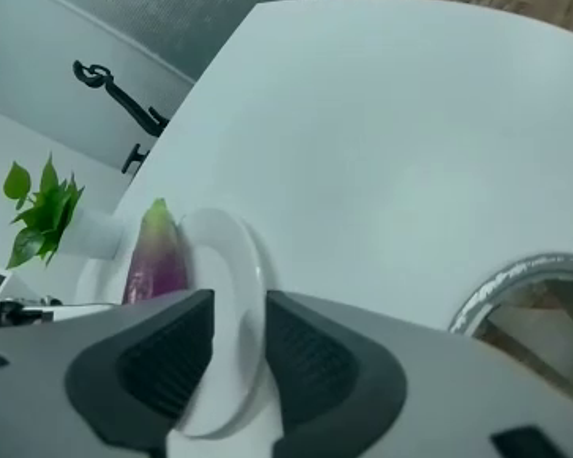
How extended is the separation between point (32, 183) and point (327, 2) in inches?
87.48

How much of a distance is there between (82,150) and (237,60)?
2.236 meters

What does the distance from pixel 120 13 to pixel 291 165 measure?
6.571 feet

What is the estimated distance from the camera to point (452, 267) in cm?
7.9

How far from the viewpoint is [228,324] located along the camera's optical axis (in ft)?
0.470

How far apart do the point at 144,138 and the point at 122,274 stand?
6.497ft

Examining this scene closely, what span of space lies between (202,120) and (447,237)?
0.296 m

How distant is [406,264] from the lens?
0.091 meters

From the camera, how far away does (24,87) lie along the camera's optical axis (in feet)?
3.151

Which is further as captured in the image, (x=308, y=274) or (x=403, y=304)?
(x=308, y=274)

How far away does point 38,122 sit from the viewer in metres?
1.210

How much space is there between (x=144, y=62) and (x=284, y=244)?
2019 mm

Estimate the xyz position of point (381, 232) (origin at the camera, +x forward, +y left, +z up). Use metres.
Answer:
(0.100, -0.039, -0.002)

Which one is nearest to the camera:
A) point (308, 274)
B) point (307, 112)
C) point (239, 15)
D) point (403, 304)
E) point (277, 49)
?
point (403, 304)

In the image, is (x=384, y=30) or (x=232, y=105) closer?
(x=384, y=30)

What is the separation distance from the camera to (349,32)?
13.9cm

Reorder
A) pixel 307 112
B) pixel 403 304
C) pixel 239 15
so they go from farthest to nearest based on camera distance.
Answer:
1. pixel 239 15
2. pixel 307 112
3. pixel 403 304

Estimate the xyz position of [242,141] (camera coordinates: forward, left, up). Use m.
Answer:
(0.194, 0.037, 0.075)

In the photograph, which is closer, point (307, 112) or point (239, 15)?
point (307, 112)

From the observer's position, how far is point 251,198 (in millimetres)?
164

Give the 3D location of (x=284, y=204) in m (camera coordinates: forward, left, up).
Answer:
(0.141, 0.001, 0.014)

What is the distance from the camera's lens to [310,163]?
13.7 cm

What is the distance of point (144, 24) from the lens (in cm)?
111.0
